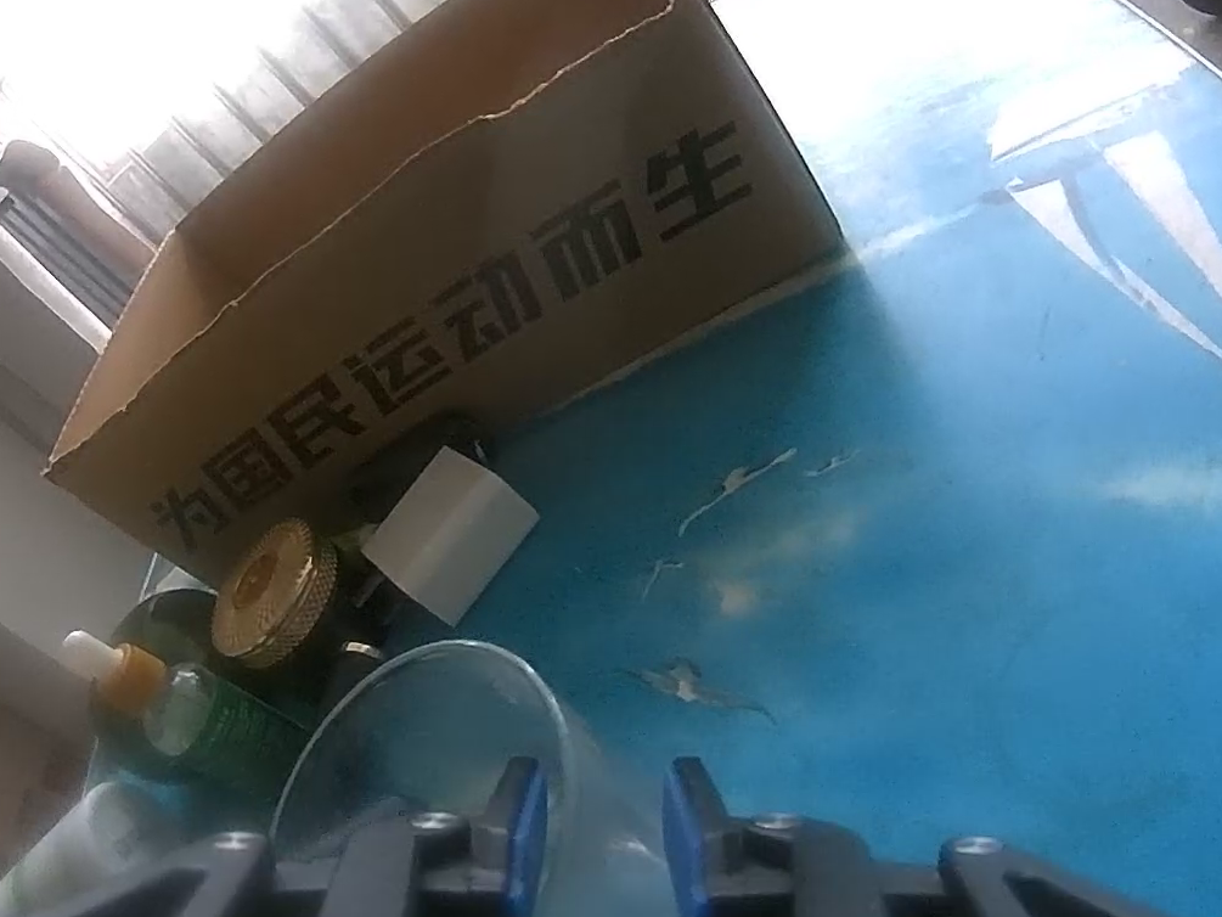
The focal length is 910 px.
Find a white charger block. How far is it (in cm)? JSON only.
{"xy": [460, 518], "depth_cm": 29.5}
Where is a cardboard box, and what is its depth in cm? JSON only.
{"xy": [561, 172], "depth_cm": 26.2}
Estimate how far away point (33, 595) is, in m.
1.136
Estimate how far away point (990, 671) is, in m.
0.194
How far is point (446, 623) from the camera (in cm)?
31.3
